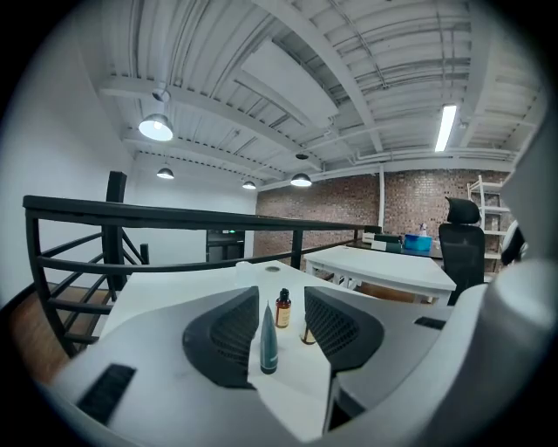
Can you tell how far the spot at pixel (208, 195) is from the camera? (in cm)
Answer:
512.6 cm
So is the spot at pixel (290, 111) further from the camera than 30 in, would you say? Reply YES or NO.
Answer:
YES
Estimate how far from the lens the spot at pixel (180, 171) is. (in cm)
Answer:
428.0 cm
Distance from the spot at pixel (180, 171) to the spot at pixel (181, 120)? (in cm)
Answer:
272.2 cm
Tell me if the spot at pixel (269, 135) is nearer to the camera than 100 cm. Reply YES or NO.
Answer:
NO
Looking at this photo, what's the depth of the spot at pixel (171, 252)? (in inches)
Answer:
161.4 in
